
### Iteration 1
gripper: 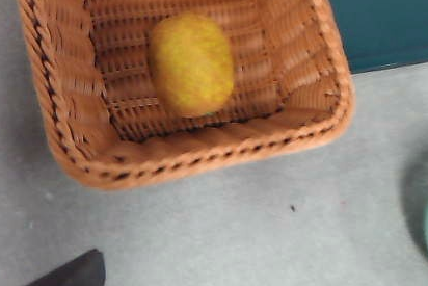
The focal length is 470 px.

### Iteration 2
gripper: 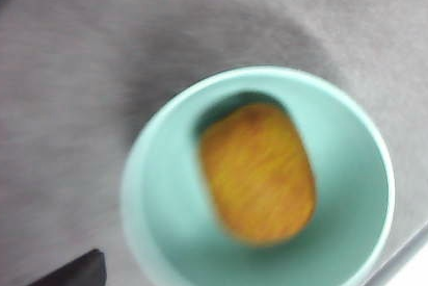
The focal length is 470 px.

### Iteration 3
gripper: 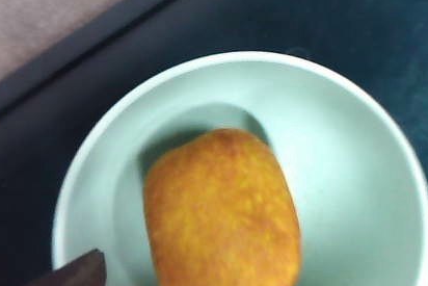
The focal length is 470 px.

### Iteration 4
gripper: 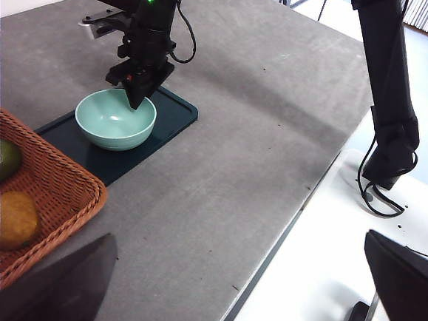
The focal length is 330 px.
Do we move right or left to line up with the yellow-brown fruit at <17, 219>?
Left.
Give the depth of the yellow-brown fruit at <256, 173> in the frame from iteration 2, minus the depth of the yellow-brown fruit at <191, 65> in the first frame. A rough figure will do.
-8 centimeters.
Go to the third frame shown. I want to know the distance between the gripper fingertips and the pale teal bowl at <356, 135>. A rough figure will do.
Approximately 7 centimeters.
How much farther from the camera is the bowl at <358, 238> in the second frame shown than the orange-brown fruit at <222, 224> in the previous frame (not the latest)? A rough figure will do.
7 centimeters.
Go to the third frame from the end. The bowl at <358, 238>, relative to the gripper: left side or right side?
Right.
